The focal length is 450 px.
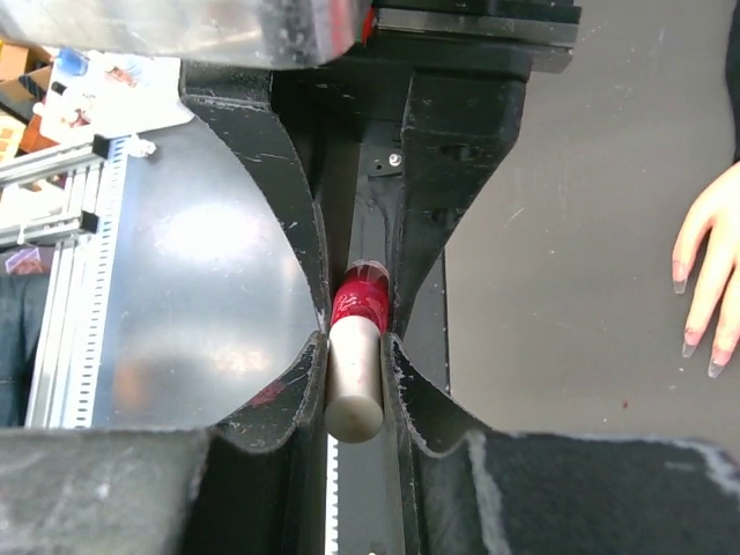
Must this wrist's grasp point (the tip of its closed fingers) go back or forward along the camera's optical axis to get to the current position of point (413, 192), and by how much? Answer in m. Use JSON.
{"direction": "back", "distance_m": 0.034}

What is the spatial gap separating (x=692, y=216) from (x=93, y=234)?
0.731 m

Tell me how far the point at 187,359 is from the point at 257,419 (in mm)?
513

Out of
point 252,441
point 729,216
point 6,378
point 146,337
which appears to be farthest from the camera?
point 6,378

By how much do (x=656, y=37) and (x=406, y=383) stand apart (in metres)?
0.497

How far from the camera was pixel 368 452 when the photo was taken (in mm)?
441

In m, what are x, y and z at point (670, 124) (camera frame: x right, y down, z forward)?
(0.274, -0.143, 0.409)

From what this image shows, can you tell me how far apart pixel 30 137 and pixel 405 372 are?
889 millimetres

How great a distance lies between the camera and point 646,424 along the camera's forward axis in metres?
0.366

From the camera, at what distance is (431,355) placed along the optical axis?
1.449 feet

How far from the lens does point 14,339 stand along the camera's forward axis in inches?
26.32

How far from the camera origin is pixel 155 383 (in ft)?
1.830

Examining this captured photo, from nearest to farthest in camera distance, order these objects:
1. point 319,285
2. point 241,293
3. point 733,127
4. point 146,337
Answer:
point 319,285, point 733,127, point 241,293, point 146,337

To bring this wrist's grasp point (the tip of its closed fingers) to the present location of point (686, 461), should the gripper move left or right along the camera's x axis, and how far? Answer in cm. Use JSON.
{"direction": "right", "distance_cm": 2.7}

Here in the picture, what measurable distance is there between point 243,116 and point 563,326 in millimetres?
378

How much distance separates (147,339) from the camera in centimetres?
57.9

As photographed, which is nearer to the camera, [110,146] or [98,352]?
[98,352]

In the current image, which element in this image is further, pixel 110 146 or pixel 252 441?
pixel 110 146

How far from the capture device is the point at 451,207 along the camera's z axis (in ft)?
0.391

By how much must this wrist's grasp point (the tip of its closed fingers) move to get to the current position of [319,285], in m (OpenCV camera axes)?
(-0.014, -0.019, 0.009)

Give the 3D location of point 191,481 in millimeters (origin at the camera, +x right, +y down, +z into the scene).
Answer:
(-13, 14, 32)

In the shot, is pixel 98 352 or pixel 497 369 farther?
pixel 98 352

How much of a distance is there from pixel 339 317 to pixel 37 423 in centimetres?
67.9

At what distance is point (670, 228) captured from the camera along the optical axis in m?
0.391

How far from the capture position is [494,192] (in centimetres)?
45.7

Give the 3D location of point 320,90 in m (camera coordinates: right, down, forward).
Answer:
(-0.012, -0.046, 0.109)

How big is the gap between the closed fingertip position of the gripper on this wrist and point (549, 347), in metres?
0.308
